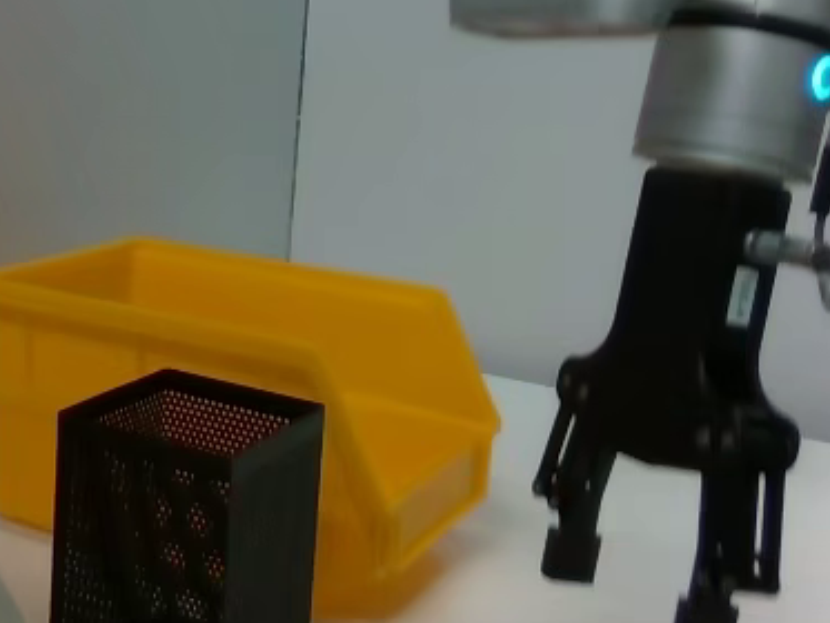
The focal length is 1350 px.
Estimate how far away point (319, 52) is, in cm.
101.9
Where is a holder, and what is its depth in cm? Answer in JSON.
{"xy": [179, 570], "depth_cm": 45.7}
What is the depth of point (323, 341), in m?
0.686
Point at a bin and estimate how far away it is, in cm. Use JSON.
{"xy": [243, 370], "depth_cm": 56.3}
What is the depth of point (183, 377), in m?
0.531
